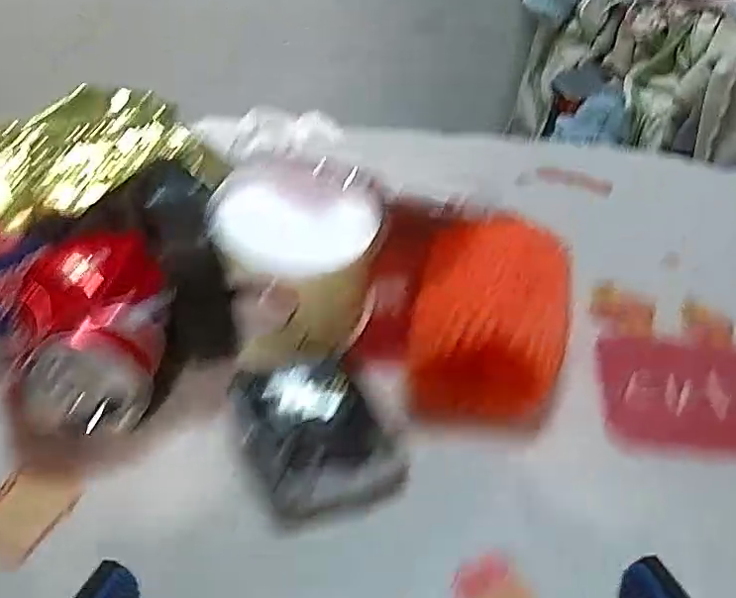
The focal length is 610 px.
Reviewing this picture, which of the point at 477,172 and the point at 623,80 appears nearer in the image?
the point at 477,172

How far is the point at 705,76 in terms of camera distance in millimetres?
659

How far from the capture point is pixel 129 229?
0.894 feet

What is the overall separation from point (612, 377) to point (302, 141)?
0.915 feet

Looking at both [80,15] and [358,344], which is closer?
[358,344]

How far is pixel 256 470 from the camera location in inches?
8.46

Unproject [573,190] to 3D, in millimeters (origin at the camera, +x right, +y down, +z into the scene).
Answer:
(149, -83, 427)

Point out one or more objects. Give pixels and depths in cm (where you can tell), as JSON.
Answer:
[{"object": "orange mesh roll", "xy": [486, 325]}, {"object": "paper cup", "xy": [298, 250], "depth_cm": 24.3}, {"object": "dark packet", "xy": [318, 429], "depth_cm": 21.0}]

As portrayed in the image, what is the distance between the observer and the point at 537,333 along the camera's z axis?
0.221 metres

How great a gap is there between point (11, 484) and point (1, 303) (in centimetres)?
10.3

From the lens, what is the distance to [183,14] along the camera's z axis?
1.070 metres

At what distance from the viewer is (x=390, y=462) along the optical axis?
0.202 metres

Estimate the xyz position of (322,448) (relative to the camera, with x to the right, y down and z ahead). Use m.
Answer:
(-0.016, 0.051, 0.203)

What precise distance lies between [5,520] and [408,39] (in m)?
1.136

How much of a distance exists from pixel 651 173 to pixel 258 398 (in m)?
0.389

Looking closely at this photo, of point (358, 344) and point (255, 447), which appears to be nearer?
point (255, 447)

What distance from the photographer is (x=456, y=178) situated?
444mm

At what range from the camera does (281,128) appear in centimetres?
44.0
